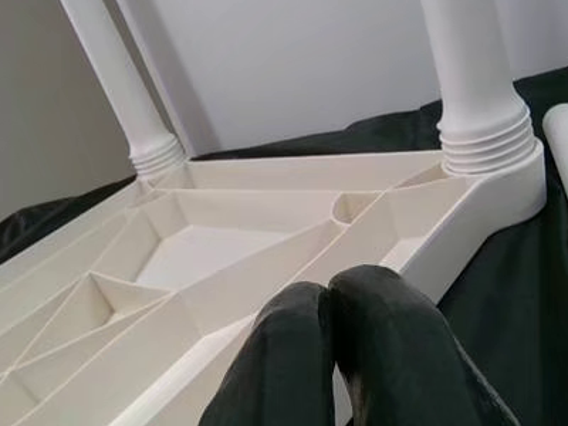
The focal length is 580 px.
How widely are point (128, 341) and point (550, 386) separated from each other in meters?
0.163

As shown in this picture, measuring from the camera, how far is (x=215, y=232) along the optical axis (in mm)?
414

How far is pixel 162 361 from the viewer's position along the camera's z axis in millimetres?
251

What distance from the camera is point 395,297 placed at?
0.079 m

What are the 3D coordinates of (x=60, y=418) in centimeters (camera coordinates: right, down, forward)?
(-8.8, 8.0, 22.0)

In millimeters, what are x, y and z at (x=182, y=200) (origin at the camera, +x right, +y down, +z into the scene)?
(-79, -9, 445)

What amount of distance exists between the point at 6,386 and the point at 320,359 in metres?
0.242

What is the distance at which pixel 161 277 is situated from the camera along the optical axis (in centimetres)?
36.8

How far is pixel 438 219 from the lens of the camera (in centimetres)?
26.4

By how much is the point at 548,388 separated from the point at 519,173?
0.126m

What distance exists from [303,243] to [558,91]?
22.5cm

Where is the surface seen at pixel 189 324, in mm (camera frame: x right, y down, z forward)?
(-43, 51, 260)

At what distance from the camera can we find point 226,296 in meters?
0.265

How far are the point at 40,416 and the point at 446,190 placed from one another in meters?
0.195

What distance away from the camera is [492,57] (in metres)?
0.253

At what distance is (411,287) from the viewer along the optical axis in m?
0.084

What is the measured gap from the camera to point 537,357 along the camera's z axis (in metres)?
0.185

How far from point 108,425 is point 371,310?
19.0cm
